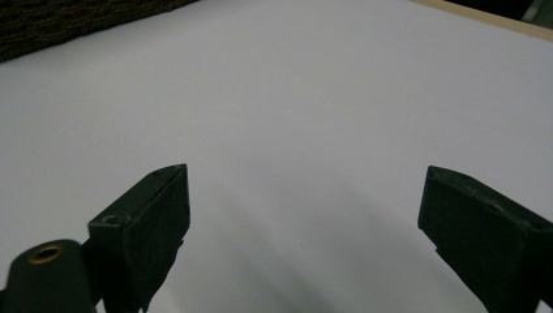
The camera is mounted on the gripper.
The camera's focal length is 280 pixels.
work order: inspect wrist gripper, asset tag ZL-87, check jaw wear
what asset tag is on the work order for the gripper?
the asset tag is ZL-87.
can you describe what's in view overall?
the camera looks over a plain, pale surface with soft shadows on it and dark gripper parts at the lower edges. part of something dark brown with a woven texture shows at the top left, and a light tan edge runs along the top right. the middle of the surface looks empty.
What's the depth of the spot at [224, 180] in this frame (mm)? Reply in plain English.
The camera depth at the spot at [224, 180] is 190 mm.
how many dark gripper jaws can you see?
two
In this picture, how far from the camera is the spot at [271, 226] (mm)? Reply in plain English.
The camera sees the spot at [271, 226] at a depth of 169 mm.
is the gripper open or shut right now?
open
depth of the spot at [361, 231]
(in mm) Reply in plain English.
Along the camera's viewing axis, the spot at [361, 231] is 166 mm out.
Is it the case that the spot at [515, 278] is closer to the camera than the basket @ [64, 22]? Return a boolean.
True
